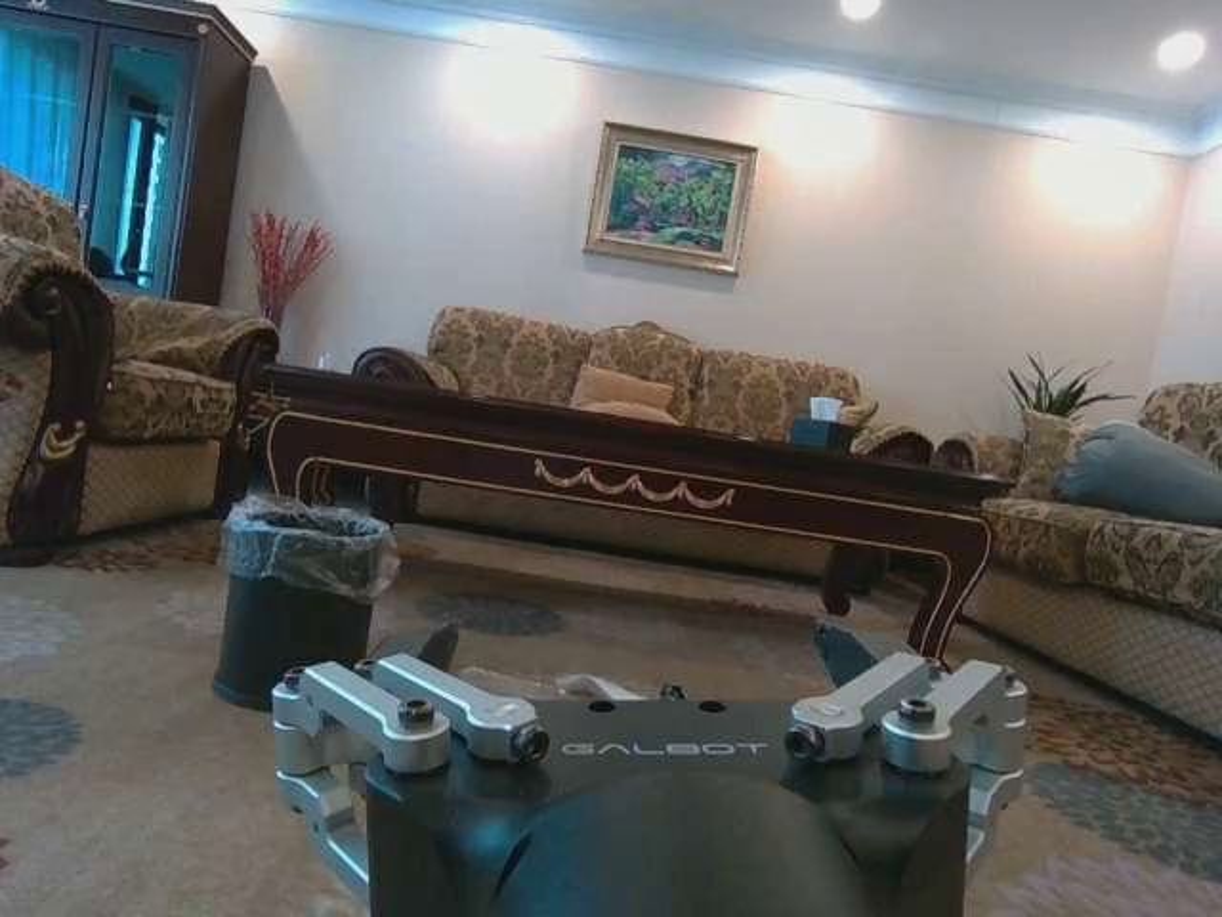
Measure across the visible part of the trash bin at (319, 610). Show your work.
Physical size ~ 20.5 cm
Edge pixels: (228, 599), (370, 617)
Size in the image = sqrt((370 - 228)**2 + (617 - 599)**2) = 143 px
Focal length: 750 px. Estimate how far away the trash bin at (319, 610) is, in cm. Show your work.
Distance from the camera = focal length * physical size / size in the image = 750 * 20.5 / 143 = 107.5 cm
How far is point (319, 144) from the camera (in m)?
3.764
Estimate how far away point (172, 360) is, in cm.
222.8
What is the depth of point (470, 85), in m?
3.759
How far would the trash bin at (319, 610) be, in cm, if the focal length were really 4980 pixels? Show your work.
Distance from the camera = focal length * physical size / size in the image = 4980 * 20.5 / 143 = 713.9 cm
